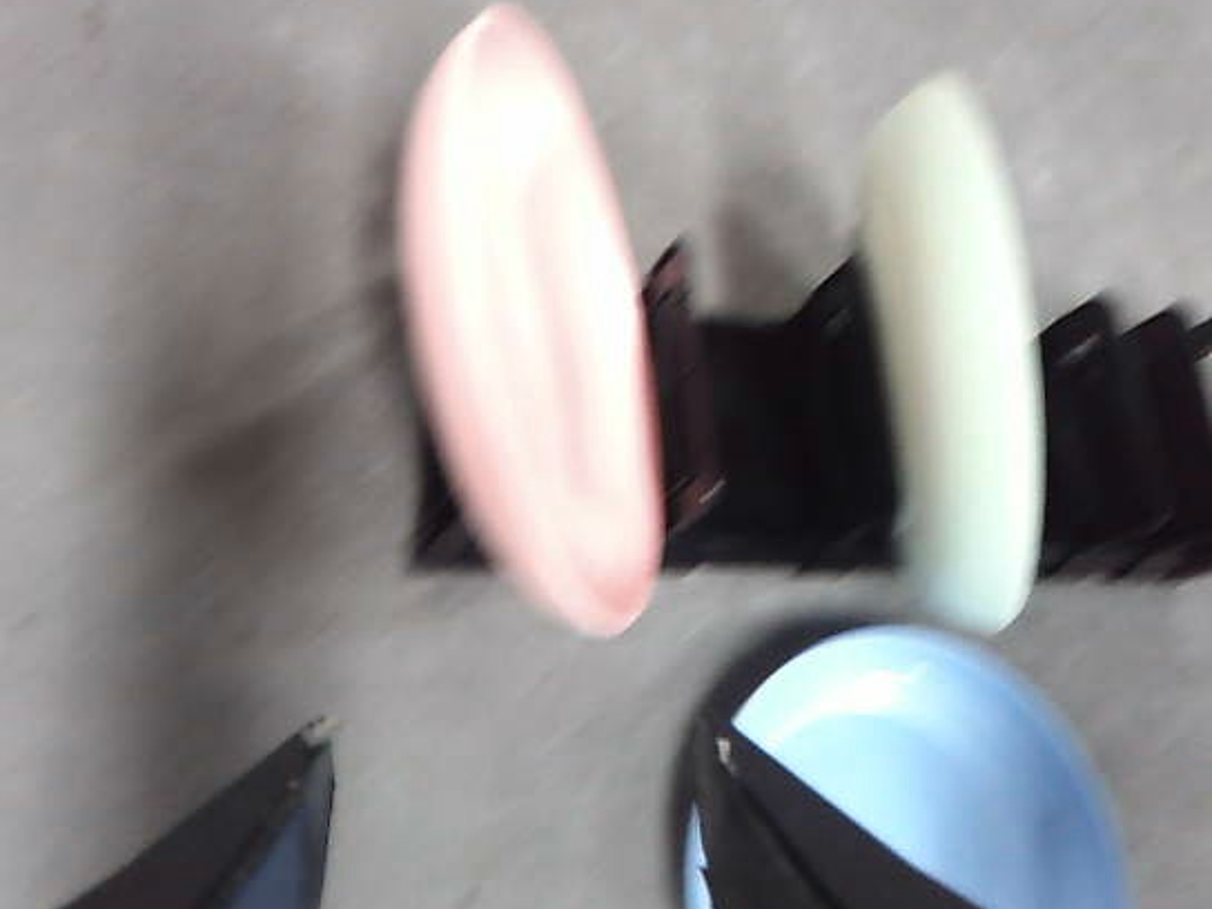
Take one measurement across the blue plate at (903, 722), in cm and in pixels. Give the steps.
Real size ~ 16.7 cm
Opposite edges: (809, 649), (1129, 898)
Apparent size = sqrt((1129 - 809)**2 + (898 - 649)**2) = 405 px
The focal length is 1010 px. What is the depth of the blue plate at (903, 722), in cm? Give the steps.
Depth = focal length * real size / apparent size = 1010 * 16.7 / 405 = 41.6 cm
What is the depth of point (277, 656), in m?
0.367
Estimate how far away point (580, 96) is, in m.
0.496
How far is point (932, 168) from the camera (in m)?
0.311
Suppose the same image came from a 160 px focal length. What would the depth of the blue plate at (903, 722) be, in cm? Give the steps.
Depth = focal length * real size / apparent size = 160 * 16.7 / 405 = 6.6 cm
